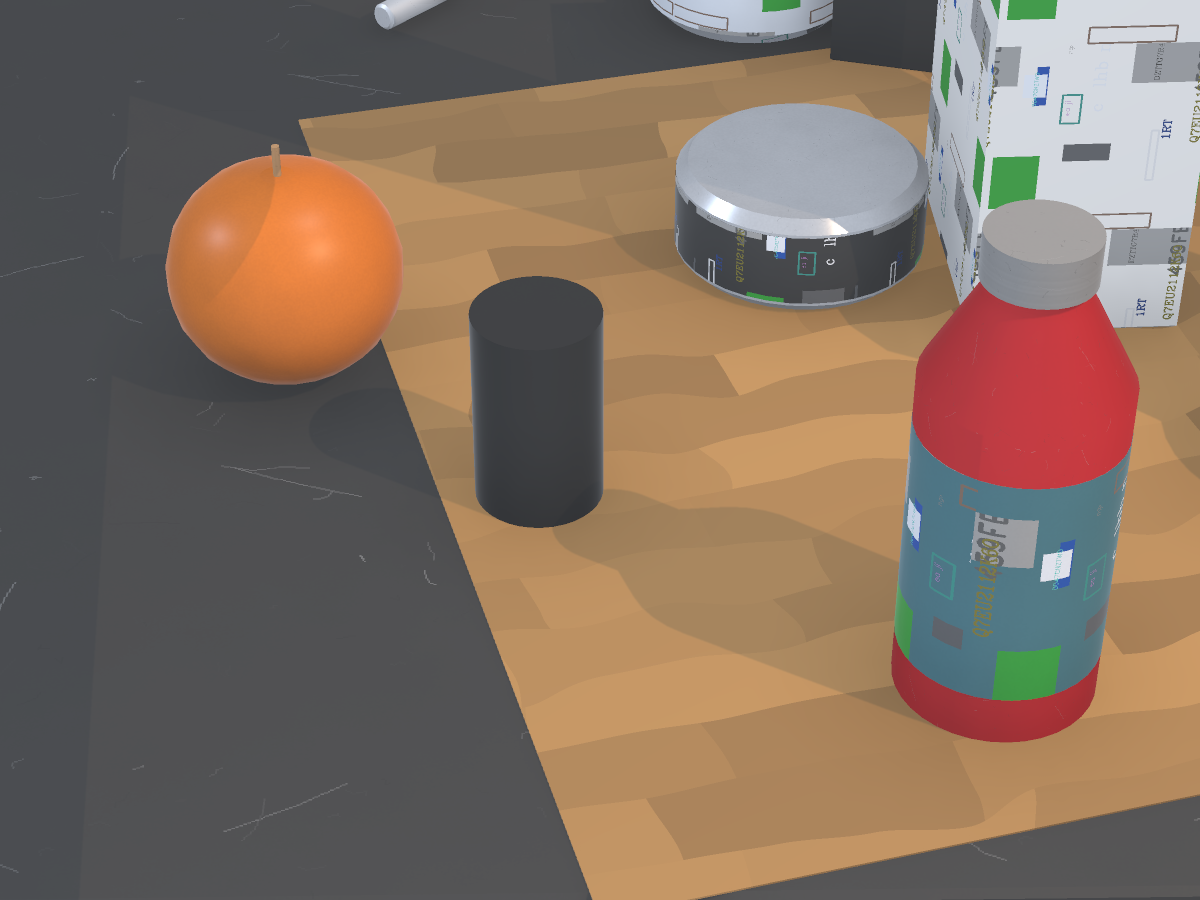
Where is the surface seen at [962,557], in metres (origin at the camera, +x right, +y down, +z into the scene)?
(0.092, 0.027, 0.669)

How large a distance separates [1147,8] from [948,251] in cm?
12.7

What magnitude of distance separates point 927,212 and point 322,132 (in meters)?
0.224

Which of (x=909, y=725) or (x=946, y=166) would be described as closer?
(x=909, y=725)

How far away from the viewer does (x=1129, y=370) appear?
2.152 feet

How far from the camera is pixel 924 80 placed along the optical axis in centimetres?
99.6

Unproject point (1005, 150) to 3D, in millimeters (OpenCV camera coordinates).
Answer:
(126, -93, 817)

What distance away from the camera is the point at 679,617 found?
742 millimetres

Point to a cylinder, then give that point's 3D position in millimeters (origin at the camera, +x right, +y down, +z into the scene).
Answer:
(537, 400), at (-18, -14, 748)

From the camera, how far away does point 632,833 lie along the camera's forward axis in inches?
26.49

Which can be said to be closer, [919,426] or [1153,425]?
[919,426]

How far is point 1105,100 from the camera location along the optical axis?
2.652ft

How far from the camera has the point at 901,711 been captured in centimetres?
71.0

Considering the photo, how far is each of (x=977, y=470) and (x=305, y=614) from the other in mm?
204

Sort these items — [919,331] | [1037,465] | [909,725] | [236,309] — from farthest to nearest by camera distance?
[919,331]
[236,309]
[909,725]
[1037,465]

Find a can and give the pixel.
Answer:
(800, 206)

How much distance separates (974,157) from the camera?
0.836 meters

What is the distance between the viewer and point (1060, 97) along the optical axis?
31.76 inches

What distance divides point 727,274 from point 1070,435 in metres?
0.242
